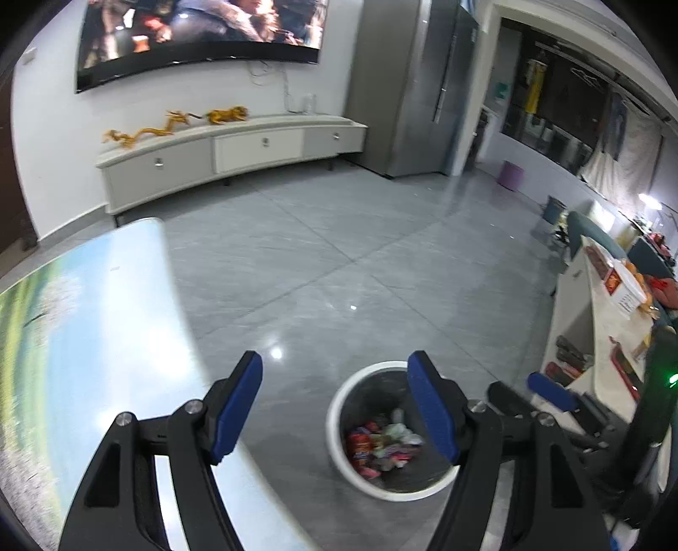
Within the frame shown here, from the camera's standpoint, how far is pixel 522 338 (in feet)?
2.86

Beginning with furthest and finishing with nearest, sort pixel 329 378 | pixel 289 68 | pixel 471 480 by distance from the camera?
pixel 289 68 > pixel 329 378 > pixel 471 480

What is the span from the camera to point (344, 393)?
386 millimetres

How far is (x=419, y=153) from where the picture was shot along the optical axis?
1.88 m

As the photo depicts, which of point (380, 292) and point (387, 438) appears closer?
point (387, 438)

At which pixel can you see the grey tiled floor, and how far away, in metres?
(339, 254), 1.082 metres

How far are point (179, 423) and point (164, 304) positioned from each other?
0.20 m

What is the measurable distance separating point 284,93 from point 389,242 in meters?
1.28

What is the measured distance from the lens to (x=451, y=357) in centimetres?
77.4

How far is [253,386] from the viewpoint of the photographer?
9.9 cm

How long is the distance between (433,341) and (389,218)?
801mm

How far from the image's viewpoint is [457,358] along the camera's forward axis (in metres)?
0.78

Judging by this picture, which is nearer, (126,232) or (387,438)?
(126,232)

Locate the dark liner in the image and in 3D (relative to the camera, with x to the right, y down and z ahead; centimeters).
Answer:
(366, 402), at (6.1, 23.3, 48.0)

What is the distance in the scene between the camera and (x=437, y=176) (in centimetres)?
223.7

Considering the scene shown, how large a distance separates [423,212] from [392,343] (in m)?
1.07

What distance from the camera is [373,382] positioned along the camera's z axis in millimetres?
440

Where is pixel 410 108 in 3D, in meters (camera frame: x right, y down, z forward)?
(0.529, -1.249, 1.470)

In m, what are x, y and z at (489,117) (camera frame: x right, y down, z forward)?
(1.975, -2.166, 2.391)
